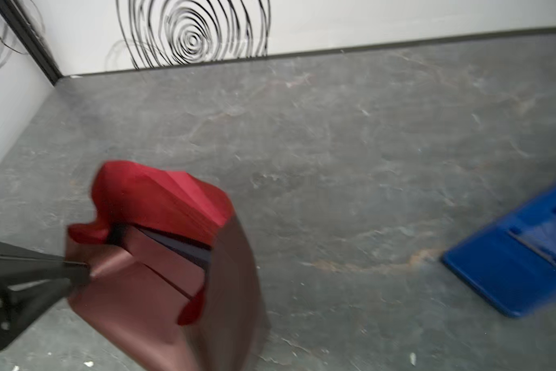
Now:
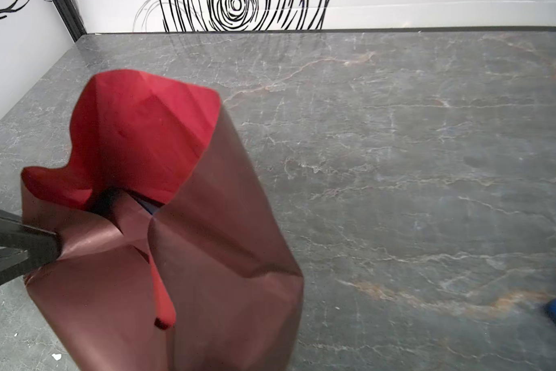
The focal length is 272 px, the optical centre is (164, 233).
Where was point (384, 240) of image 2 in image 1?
[330, 226]
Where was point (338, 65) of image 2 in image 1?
[282, 87]
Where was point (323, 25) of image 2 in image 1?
[268, 52]
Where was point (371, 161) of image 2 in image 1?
[315, 165]
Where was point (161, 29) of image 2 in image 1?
[130, 66]
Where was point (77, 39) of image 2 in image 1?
[55, 82]
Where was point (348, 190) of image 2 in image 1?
[300, 191]
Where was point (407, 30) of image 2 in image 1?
[332, 52]
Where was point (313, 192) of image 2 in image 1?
[275, 196]
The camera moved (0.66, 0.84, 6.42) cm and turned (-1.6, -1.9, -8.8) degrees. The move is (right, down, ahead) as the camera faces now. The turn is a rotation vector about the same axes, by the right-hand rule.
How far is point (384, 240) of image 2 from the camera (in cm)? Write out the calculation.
In image 1: (330, 226)
Lens distortion: small
Without the rotation = (330, 226) rotated by (1.6, 1.9, 8.8) degrees = (342, 245)
Disparity in x = 342 - 384 = -42 px
Pixels from centre = 342 - 164 = 178 px
Depth = (focal length * move right - pixels from centre * move ahead) / disparity = (272 * 0.66 - 178 * 6.42) / (-42) = (179.52 - 1142.76) / (-42) = -963.24 / (-42) = 22.9 cm
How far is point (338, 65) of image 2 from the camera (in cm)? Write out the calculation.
In image 1: (282, 87)
Lens distortion: small, but non-square pixels can throw off triangulation
Depth ~ 34.6 cm
